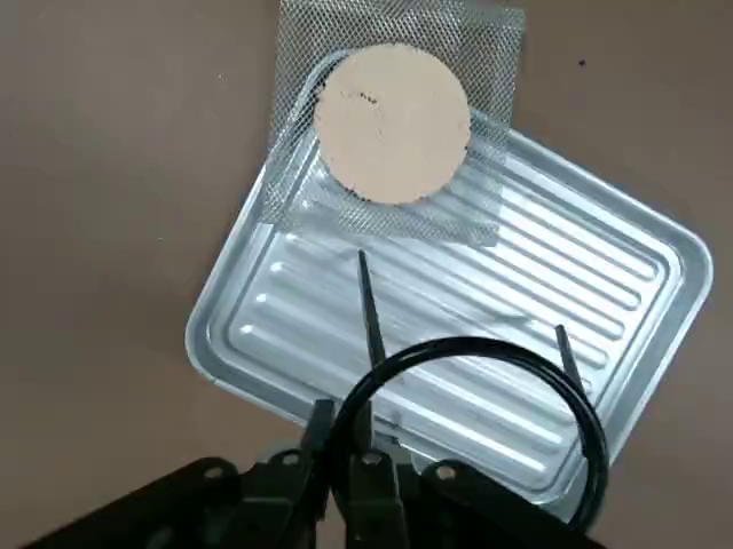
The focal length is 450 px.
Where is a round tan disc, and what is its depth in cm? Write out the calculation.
Pixel: (393, 117)
Opposite edges: (392, 45), (392, 204)
Apparent span = 204 - 45 = 159 px
Physical span ~ 8.3 cm
Depth = focal length * physical span / apparent span = 450 * 8.3 / 159 = 23.5 cm
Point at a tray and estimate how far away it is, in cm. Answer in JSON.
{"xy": [584, 260], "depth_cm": 26.1}
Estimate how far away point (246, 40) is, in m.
0.239
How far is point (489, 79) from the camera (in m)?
0.249
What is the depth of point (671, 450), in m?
0.279
